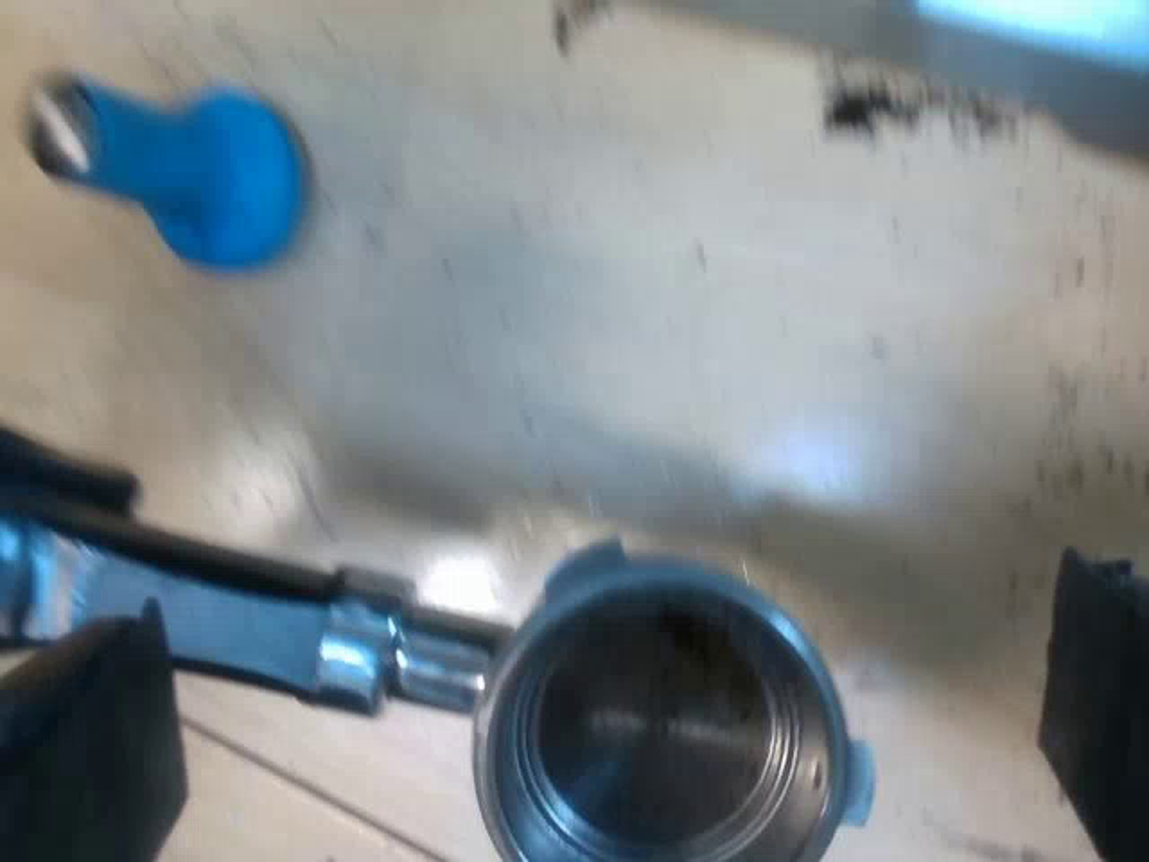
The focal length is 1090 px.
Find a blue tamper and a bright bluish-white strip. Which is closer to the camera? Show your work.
Blue tamper: pixel (218, 169), depth ≈ 30.7 cm
Bright bluish-white strip: pixel (1022, 29), depth ≈ 27.1 cm
Depths: 27.1 < 30.7
Closer: bright bluish-white strip
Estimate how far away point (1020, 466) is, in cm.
27.4
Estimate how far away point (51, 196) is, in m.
0.35
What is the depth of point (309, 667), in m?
0.20
